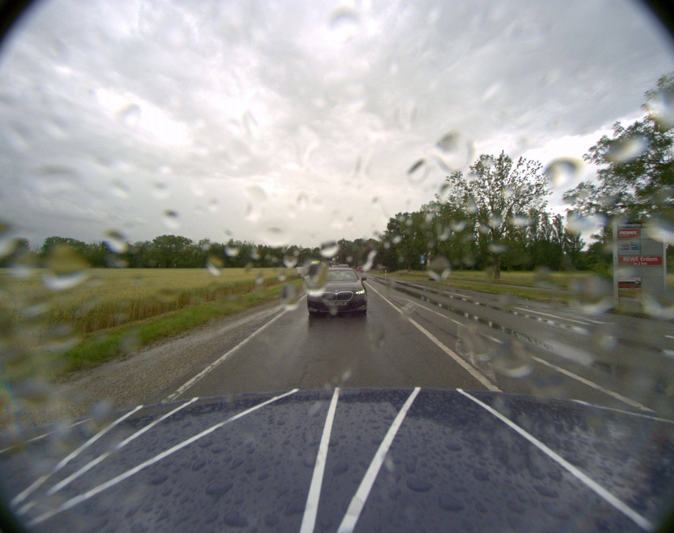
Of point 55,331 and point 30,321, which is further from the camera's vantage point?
point 55,331

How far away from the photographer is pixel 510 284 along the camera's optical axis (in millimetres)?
22127

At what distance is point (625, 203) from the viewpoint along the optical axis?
1406cm

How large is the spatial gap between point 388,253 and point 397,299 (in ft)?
179

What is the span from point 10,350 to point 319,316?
284 inches

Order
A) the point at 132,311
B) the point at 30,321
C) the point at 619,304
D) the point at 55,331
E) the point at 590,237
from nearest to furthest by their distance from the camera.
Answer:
the point at 30,321, the point at 55,331, the point at 132,311, the point at 619,304, the point at 590,237

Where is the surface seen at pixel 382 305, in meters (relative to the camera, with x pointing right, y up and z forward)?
(1.90, -1.63, 9.89)

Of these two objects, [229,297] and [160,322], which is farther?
[229,297]

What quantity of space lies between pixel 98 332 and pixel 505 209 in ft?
110

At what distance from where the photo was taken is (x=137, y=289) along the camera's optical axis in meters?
11.3

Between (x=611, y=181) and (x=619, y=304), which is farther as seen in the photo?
(x=611, y=181)

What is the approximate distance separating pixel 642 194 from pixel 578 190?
110 inches

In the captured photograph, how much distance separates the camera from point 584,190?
13.8 metres

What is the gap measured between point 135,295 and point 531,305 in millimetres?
16718

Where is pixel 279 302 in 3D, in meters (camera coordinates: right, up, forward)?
(-2.73, -1.72, 11.23)

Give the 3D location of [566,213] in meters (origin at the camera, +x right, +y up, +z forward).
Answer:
(14.00, 3.23, 14.39)

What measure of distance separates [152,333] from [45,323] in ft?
8.17

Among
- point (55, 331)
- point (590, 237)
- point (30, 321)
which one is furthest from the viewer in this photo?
point (590, 237)

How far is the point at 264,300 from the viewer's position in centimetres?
1104

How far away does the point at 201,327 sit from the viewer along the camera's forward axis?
22.2ft

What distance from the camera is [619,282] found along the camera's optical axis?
903 cm

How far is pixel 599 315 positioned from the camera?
9.18 meters

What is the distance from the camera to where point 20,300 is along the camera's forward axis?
7774 millimetres
